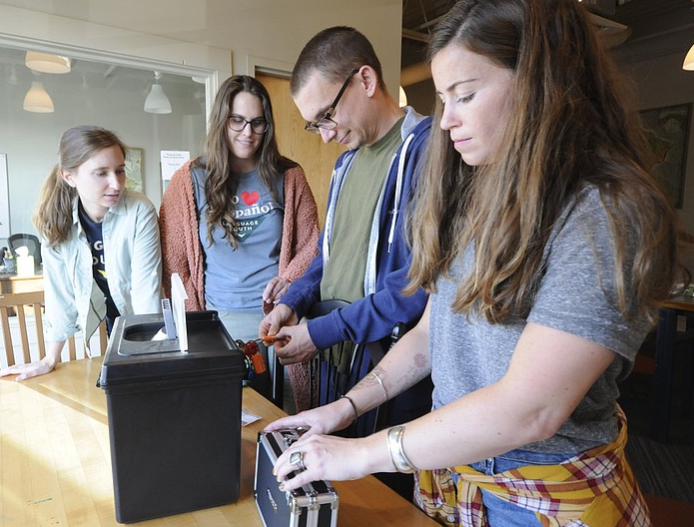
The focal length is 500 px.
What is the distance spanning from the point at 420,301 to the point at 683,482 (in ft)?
7.01

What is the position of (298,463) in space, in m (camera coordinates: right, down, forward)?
(-0.07, 0.28, 0.70)

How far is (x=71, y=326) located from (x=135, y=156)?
5.66ft

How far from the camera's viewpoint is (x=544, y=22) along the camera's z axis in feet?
2.10

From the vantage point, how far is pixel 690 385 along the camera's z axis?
3.15 m

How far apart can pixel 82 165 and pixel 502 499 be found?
1.69 m

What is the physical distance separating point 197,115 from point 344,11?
1281mm

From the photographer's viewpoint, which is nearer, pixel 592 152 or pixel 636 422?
pixel 592 152

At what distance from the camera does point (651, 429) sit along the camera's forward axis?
2988 mm

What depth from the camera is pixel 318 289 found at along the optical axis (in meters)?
1.54

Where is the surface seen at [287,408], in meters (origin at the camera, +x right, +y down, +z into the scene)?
(-0.20, 0.48, 1.68)

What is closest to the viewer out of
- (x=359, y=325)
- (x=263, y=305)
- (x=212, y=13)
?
(x=359, y=325)

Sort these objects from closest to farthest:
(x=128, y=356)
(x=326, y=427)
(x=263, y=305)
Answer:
1. (x=128, y=356)
2. (x=326, y=427)
3. (x=263, y=305)

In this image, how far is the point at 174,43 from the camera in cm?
289

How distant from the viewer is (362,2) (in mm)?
3553

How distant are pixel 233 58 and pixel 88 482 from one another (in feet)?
9.12

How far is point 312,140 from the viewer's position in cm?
360

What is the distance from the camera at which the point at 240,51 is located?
3.13 meters

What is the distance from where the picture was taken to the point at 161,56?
9.42ft

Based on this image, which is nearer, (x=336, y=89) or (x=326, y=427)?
(x=326, y=427)

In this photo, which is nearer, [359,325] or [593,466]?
[593,466]

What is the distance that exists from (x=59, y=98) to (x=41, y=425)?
2.35 meters

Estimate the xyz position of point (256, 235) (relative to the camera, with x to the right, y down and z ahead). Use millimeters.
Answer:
(-338, -107, 1871)
